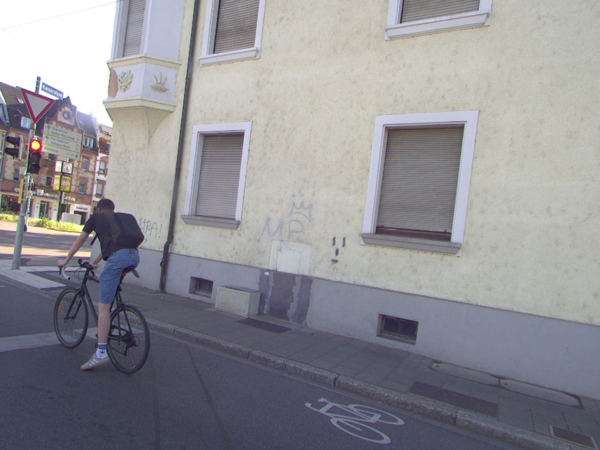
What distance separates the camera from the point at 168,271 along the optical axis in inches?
343

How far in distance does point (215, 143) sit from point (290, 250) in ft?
9.70

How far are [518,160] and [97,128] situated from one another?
7134 cm

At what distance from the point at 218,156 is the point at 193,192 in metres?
0.92

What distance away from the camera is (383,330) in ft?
22.2

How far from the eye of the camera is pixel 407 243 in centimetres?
652

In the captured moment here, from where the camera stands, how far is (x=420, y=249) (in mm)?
6472

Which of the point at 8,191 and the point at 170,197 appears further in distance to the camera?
the point at 8,191

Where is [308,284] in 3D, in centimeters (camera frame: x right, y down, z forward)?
(15, 102, 724)

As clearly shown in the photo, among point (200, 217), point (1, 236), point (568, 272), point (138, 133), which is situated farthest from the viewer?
point (1, 236)

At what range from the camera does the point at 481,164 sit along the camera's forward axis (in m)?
6.29

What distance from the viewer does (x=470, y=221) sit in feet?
20.6

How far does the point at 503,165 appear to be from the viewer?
6.17 metres

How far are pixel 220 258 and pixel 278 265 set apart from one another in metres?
1.35

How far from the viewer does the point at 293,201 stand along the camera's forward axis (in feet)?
25.0

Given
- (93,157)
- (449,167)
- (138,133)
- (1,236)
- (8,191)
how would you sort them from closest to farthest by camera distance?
(449,167) < (138,133) < (1,236) < (8,191) < (93,157)

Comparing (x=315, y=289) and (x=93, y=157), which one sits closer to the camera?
(x=315, y=289)

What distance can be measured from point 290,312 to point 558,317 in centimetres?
396

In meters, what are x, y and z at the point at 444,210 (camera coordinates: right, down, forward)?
(2.22, -0.21, 6.60)

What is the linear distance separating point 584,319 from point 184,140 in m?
7.63

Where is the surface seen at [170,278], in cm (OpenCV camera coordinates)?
(-283, 112, 870)

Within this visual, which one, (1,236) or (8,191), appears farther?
(8,191)

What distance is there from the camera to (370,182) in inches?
275
